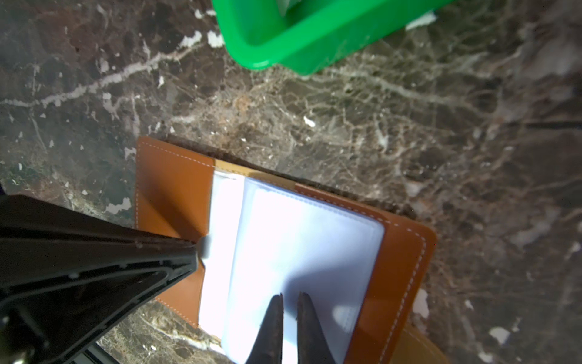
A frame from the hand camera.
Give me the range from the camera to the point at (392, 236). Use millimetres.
The camera is 82 mm from the point at (392, 236).
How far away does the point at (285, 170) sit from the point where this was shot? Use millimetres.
Depth: 99 mm.
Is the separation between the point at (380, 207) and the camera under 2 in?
No
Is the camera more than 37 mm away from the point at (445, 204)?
Yes
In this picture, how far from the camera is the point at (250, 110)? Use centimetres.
10.1 cm from the camera.
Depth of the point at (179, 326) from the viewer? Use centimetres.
14.4 cm.
